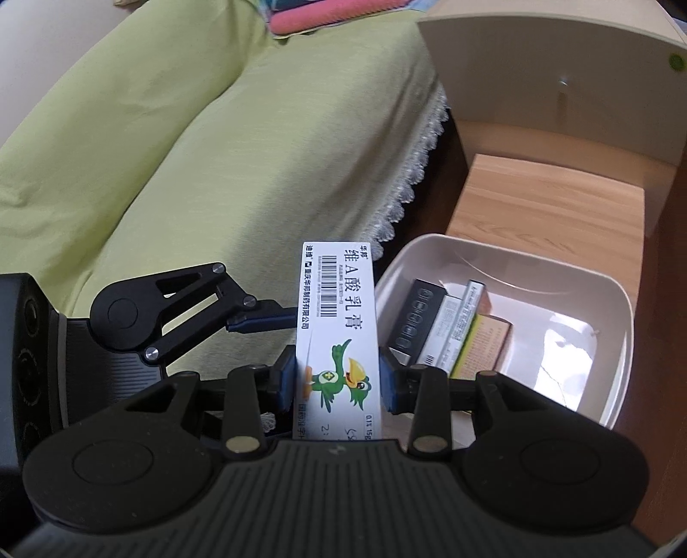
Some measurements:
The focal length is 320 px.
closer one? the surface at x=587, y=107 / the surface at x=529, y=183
surface at x=587, y=107
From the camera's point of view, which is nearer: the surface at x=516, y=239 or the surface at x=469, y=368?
surface at x=469, y=368
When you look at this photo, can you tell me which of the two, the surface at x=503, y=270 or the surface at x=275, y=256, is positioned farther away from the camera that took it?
surface at x=275, y=256
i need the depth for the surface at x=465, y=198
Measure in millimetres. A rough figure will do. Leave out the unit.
501
